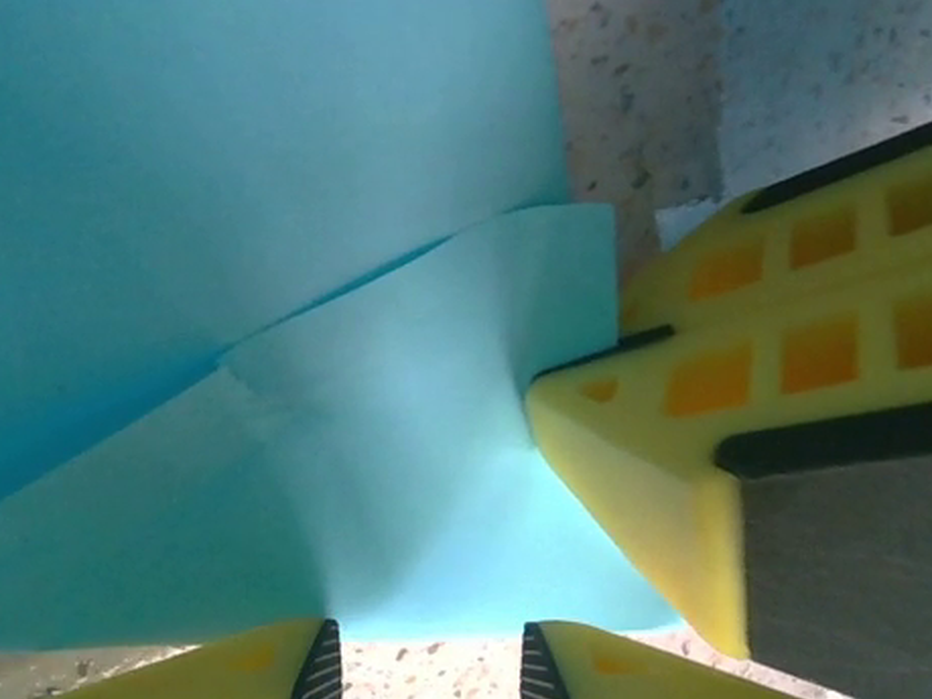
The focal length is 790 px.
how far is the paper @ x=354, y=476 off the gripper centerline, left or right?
0.4 in to the left

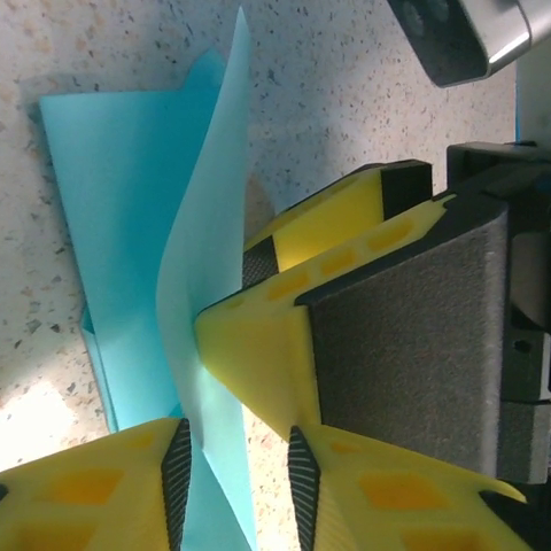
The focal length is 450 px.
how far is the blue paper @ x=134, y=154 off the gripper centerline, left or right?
1.2 in to the left

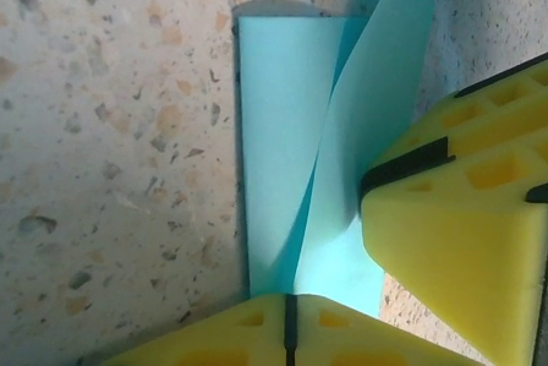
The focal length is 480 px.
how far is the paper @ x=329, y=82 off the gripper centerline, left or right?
0.3 in to the right

